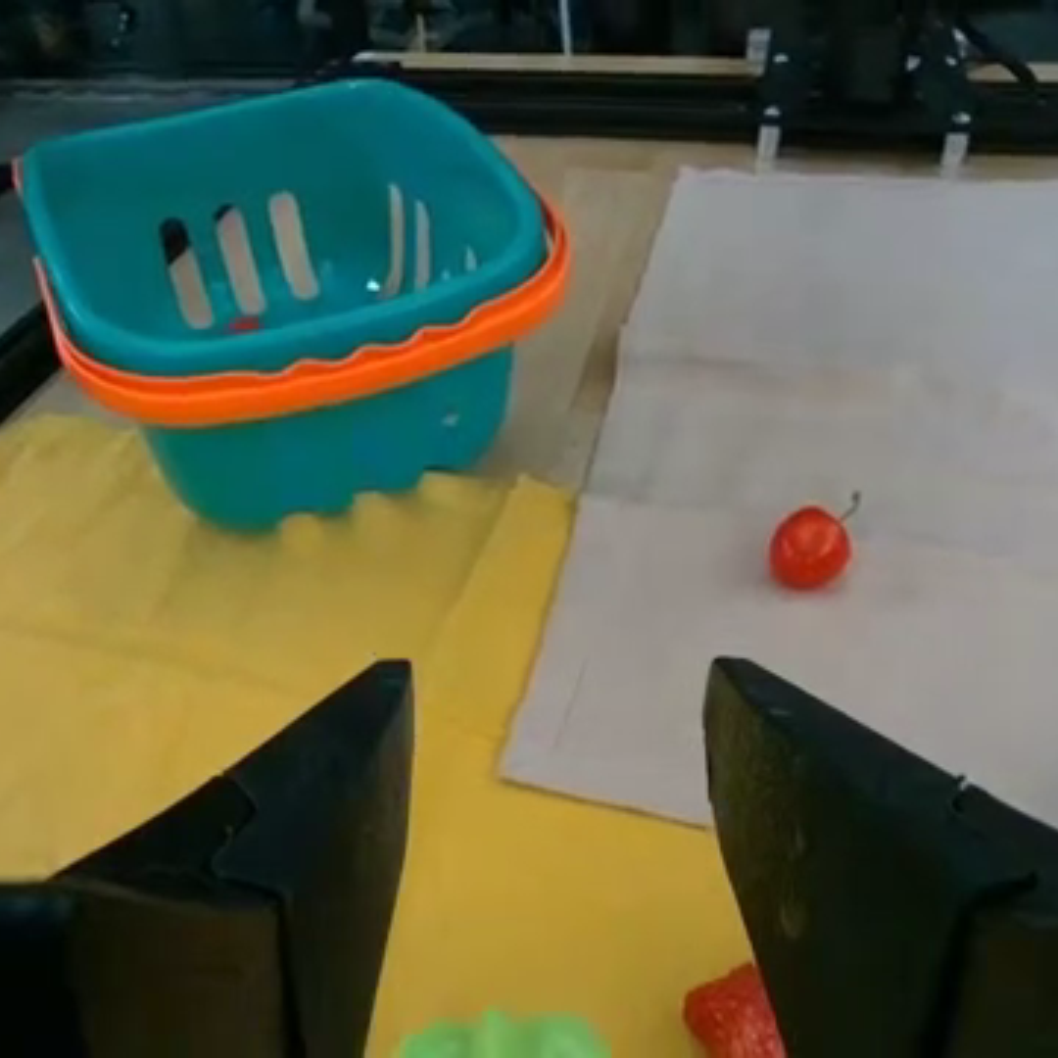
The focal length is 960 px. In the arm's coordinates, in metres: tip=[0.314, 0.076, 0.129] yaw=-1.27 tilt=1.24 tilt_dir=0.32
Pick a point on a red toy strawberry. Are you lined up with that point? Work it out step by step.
Red toy strawberry: at (727, 1003)
Spot straight below the gripper: below the image
Offset right in the image ~ 0.034 m
Offset up in the image ~ 0.019 m
Image right, in the arm's axes = (cos(yaw), sin(yaw)) = (cos(-1.27), sin(-1.27)) = (0.296, -0.955)
Image up, in the arm's axes = (-sin(yaw), cos(yaw)) = (0.955, 0.296)
Move = offset right * image right + offset up * image up = 0.034 * (0.296, -0.955) + 0.019 * (0.955, 0.296) = (0.028, -0.027) m
Goal = tip + move = (0.314, 0.076) + (0.028, -0.027) = (0.342, 0.049) m
Distance to move = sqrt(0.028**2 + (-0.027)**2) = 0.039 m
Lined up (within 0.02 m)? 0.039 >= 0.02, so no
